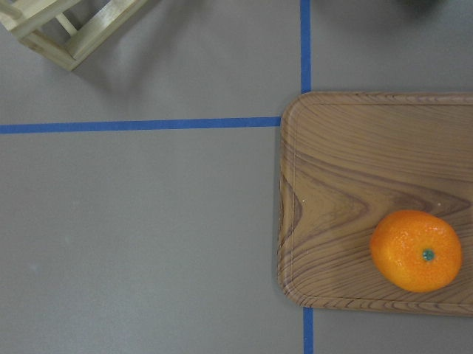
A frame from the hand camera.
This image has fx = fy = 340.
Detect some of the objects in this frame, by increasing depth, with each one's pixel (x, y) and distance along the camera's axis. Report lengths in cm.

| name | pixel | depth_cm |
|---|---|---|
| light wooden rack | [24, 19] | 27.9 |
| orange tangerine | [414, 250] | 28.5 |
| brown wooden tray | [348, 161] | 34.0 |

